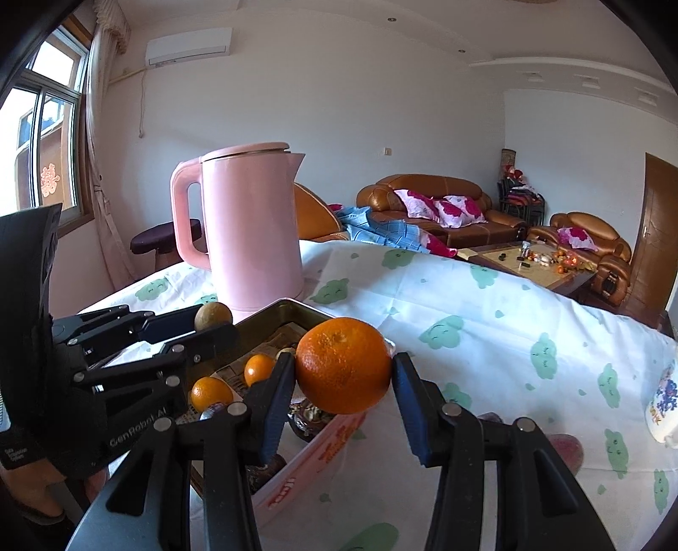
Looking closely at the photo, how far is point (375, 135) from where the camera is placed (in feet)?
8.06

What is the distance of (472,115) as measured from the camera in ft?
9.25

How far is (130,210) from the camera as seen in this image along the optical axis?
1.69 metres

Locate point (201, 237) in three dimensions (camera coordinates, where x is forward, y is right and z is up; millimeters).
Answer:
(1797, -1103, 421)

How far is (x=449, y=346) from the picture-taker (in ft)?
0.96

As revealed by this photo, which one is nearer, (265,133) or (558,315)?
(558,315)

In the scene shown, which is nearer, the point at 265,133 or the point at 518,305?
the point at 518,305

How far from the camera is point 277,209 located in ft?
1.01

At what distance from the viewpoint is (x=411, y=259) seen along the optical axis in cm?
38.4

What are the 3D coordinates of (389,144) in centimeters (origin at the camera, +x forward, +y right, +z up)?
(256.0, 53.3, 165.8)

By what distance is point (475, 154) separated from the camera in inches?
122.33

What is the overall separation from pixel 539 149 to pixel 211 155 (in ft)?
15.11

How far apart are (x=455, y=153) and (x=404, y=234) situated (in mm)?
2447

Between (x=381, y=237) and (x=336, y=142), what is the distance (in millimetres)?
1690

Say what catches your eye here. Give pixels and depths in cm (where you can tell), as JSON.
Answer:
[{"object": "large orange", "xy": [344, 371], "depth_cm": 10.3}, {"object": "brown fruit", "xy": [212, 315], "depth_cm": 15.8}, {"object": "patterned mug", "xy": [663, 407]}, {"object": "reddish fruit", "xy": [566, 450]}]

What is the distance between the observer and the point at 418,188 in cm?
259.9

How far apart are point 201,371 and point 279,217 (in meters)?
0.20

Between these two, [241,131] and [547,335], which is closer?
[547,335]
